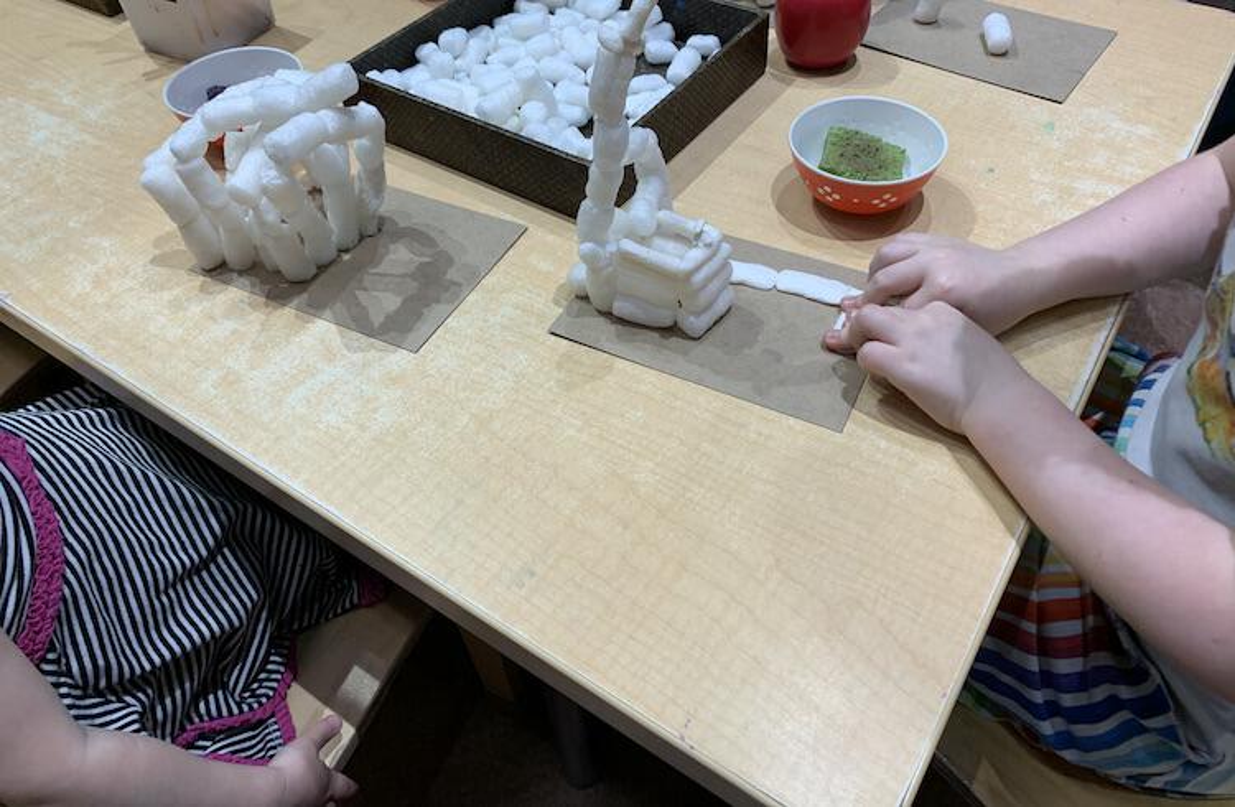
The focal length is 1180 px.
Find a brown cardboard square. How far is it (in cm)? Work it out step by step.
Pixel: (394, 270)
Edge pixels: (209, 277), (522, 231)
Size in the image = sqrt((522 - 209)^2 + (277 - 231)^2) = 316 px
True size ≈ 22.4 cm
Depth = focal length * true size / size in the image = 1180 * 22.4 / 316 = 83.6 cm
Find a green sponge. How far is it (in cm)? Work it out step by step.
Pixel: (862, 157)
Edge pixels: (824, 147), (903, 167)
Size in the image = sqrt((903 - 824)^2 + (167 - 147)^2) = 81 px
True size ≈ 6.0 cm
Depth = focal length * true size / size in the image = 1180 * 6.0 / 81 = 87.4 cm
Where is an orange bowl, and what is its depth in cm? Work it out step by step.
Pixel: (875, 124)
Edge pixels: (791, 150), (947, 150)
Size in the image = 947 - 791 = 156 px
True size ≈ 11.7 cm
Depth = focal length * true size / size in the image = 1180 * 11.7 / 156 = 88.5 cm
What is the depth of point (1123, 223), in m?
0.773
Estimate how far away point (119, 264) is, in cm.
85.8
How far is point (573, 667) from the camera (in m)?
0.628
